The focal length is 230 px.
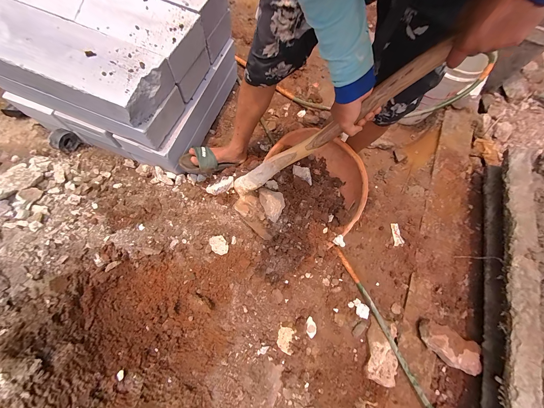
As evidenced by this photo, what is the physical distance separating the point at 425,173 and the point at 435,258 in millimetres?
437

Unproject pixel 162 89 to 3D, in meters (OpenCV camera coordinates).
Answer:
(-0.331, -0.344, 0.703)

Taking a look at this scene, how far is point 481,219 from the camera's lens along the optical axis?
108.3 centimetres

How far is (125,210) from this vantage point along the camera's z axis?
86.4 cm

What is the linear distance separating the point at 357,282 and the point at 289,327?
31.9 centimetres

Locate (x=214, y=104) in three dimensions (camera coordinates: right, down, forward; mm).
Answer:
(-255, -443, 1037)

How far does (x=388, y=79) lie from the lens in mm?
444

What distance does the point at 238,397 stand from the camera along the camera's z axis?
67.8 centimetres

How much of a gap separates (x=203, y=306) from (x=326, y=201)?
0.565 m

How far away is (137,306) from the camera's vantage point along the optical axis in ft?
2.542

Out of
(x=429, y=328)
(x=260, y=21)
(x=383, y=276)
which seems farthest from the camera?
(x=383, y=276)

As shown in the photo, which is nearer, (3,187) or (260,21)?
(260,21)

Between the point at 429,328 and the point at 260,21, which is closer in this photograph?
the point at 260,21

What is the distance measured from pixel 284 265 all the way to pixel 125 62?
0.784 meters

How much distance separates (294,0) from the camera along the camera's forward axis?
1.534 feet

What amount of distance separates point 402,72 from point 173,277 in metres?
0.868

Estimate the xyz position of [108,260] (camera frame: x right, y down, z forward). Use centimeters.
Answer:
(-54.0, 18.7, 77.1)

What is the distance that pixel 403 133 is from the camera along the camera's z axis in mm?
1258

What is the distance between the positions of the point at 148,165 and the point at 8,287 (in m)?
0.535

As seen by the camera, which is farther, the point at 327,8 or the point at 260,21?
the point at 260,21

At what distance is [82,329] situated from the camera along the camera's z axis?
658mm

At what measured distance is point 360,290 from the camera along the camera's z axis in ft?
3.116

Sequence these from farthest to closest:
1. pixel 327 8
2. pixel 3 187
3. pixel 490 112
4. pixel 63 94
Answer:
pixel 490 112, pixel 3 187, pixel 63 94, pixel 327 8
